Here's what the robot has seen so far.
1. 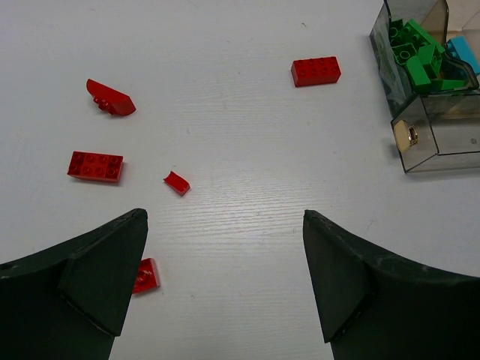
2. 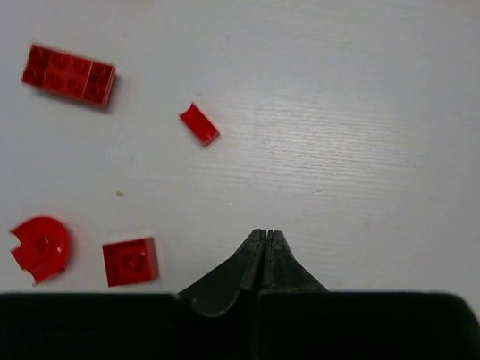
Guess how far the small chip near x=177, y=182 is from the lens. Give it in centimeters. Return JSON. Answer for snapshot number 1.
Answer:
{"value_cm": 36.6}
